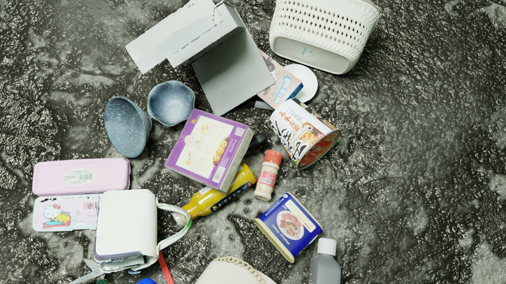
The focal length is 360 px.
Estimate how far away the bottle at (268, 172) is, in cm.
79.4
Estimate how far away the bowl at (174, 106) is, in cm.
82.9
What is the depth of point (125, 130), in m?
0.773
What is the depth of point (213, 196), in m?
0.744
